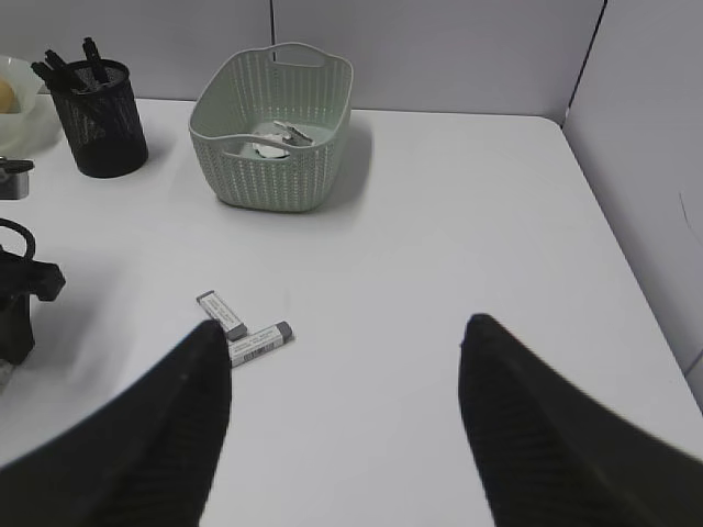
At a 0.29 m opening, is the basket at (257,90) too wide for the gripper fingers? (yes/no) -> No.
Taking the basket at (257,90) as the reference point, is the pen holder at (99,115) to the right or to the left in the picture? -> Left.
